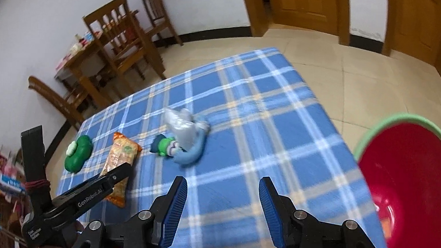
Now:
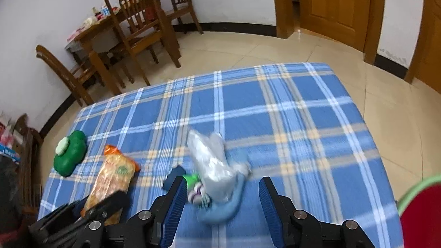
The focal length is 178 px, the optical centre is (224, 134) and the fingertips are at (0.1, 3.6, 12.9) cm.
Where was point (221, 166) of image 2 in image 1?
[184, 122]
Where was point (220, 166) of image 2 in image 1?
[184, 122]
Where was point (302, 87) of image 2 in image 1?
[251, 68]
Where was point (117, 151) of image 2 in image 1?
[123, 136]
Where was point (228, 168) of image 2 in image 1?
[190, 122]
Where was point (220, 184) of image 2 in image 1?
[183, 132]
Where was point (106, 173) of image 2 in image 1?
[115, 152]
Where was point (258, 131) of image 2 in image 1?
[216, 103]
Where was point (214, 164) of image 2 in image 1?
[180, 121]
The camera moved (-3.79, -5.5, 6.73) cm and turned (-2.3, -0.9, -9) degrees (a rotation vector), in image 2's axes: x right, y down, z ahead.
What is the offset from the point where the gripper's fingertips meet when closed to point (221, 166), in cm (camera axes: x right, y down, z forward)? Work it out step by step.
In image 1: (184, 122)
Lens distortion: small
Without the rotation = (184, 122) rotated by (2.3, 0.9, 9) degrees = (190, 109)
Shift in y = 109 - 166 = -57 px
Pixels from centre = 109 - 134 = -25 px
Depth = (focal length × move down - pixels from centre × move ahead) / shift = (178 × (-5.5) - (-25) × 6.73) / (-57) = (-979 - (-168.25)) / (-57) = -810.75 / (-57) = 14.2 cm
Right of the camera = (x - centre x) × depth / focal length = (221 - 224) × 14.2 / 178 = -0.2 cm
Down from the camera = (y - centre y) × depth / focal length = (166 - 134) × 14.2 / 178 = 2.6 cm
Offset = (right, down, depth) - fingertips = (-0.2, 2.6, 14.2) - (0.1, 3.6, 12.9) = (-0.3, -1.0, 1.3) cm
Would the fingertips close on that exact spot? no
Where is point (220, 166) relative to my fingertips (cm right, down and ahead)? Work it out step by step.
In image 1: (184, 122)
Lens distortion: small
Without the rotation = (184, 122) rotated by (2.3, 0.9, 9) degrees = (190, 109)
Shift in y = 109 - 166 = -57 px
Pixels from centre = 109 - 134 = -25 px
Depth = (focal length × move down - pixels from centre × move ahead) / shift = (178 × (-5.5) - (-25) × 6.73) / (-57) = (-979 - (-168.25)) / (-57) = -810.75 / (-57) = 14.2 cm
Right of the camera = (x - centre x) × depth / focal length = (220 - 224) × 14.2 / 178 = -0.3 cm
Down from the camera = (y - centre y) × depth / focal length = (166 - 134) × 14.2 / 178 = 2.6 cm
Offset = (right, down, depth) - fingertips = (-0.3, 2.6, 14.2) - (0.1, 3.6, 12.9) = (-0.4, -1.0, 1.3) cm
Would the fingertips close on that exact spot? no
